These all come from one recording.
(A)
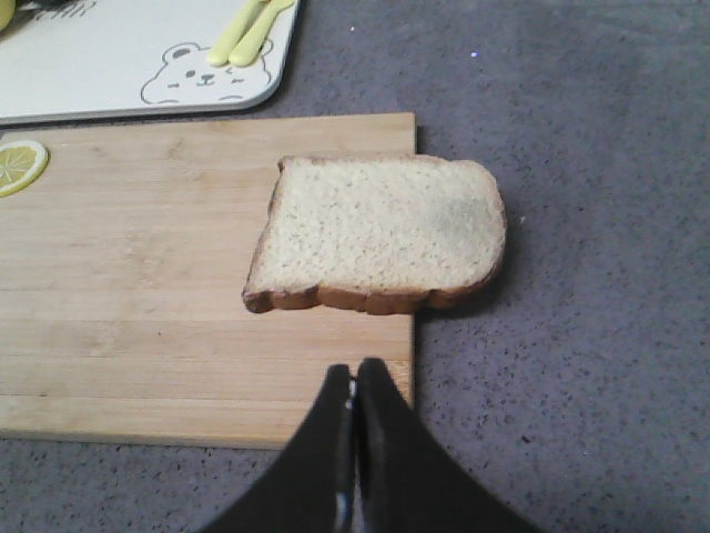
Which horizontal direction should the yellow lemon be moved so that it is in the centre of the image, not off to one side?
right
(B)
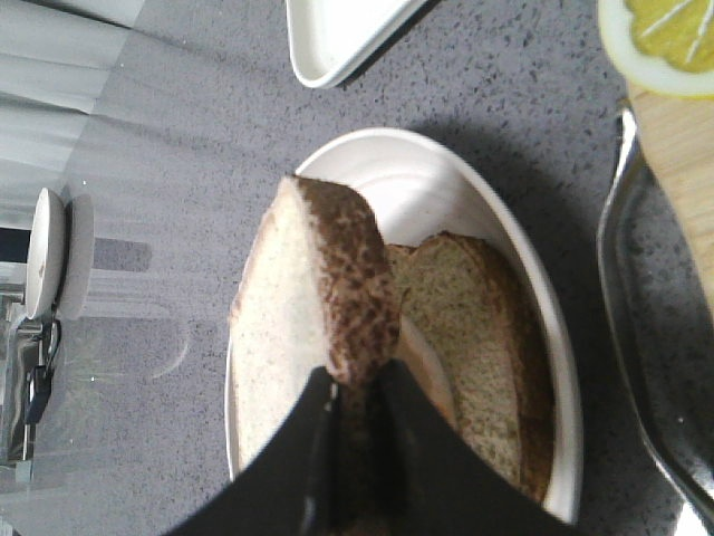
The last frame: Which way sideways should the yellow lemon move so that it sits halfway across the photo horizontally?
left
